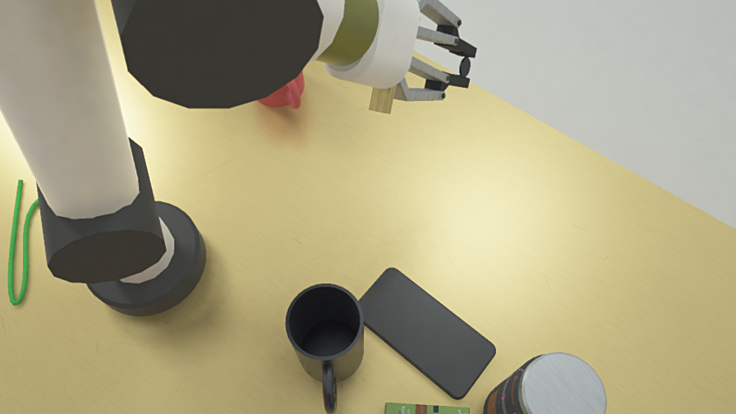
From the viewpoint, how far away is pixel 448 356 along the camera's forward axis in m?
0.574

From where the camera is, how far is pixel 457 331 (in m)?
0.585

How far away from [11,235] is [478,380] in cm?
53.1

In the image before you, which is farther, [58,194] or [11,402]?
[11,402]

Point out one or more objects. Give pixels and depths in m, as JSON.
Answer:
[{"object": "phone", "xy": [425, 333], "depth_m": 0.584}, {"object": "mug", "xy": [327, 334], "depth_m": 0.587}]

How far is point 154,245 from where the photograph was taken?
494 mm

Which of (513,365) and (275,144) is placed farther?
(275,144)

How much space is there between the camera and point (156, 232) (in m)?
0.484

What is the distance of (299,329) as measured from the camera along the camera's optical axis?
0.550m

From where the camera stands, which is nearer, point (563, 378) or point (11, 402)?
point (563, 378)

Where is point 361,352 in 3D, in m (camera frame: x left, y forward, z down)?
(0.007, 0.538, 0.137)

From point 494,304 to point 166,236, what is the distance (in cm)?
34.6

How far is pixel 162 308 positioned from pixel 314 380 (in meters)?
0.174

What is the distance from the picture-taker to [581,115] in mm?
1804

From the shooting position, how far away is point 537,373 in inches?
16.88

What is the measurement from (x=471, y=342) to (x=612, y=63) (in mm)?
1618

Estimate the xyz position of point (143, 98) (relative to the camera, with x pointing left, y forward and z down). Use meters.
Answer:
(0.285, 0.725, -0.137)

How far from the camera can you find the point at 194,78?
0.906 ft
